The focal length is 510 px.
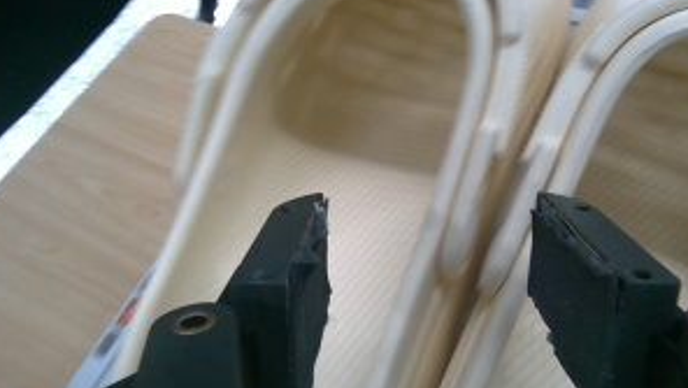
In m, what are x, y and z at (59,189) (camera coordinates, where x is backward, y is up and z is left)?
(-0.466, 0.004, 0.249)

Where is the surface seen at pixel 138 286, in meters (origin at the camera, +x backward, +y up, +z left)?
(-0.400, -0.072, 0.156)

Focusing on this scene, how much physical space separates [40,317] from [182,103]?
214 mm

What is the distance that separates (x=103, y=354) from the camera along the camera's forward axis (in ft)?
1.241

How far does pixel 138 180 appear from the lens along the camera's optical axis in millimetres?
454

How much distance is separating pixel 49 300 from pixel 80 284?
2.5 centimetres

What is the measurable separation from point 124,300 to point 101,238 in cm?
6.5

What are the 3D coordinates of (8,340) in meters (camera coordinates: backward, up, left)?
(-0.400, -0.111, 0.252)

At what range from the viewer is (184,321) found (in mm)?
70

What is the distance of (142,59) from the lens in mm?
529

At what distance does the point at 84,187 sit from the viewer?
461 mm

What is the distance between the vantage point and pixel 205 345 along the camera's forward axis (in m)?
0.065

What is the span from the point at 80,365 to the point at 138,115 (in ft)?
0.751

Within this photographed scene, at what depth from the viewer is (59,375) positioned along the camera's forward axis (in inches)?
14.84

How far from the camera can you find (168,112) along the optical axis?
1.594 ft

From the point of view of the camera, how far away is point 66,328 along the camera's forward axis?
395 mm
